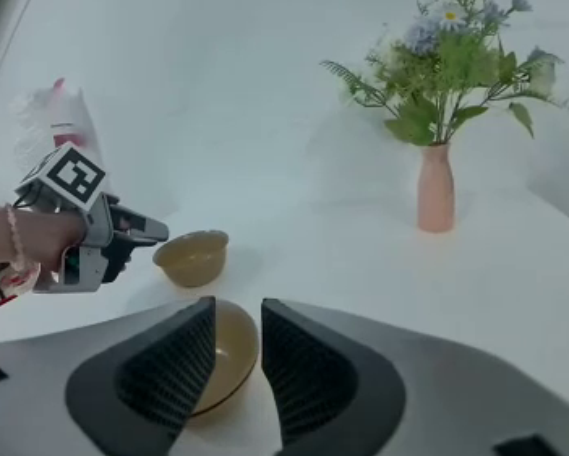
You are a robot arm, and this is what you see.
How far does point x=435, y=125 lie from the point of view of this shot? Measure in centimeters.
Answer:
Around 29.6 cm
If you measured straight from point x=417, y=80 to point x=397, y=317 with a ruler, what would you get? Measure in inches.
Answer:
Around 10.7 in
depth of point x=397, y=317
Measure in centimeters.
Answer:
Around 24.4 cm
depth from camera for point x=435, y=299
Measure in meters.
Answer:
Around 0.253 m
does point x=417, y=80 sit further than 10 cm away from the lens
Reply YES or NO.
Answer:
YES
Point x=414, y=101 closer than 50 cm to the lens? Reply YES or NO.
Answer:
YES
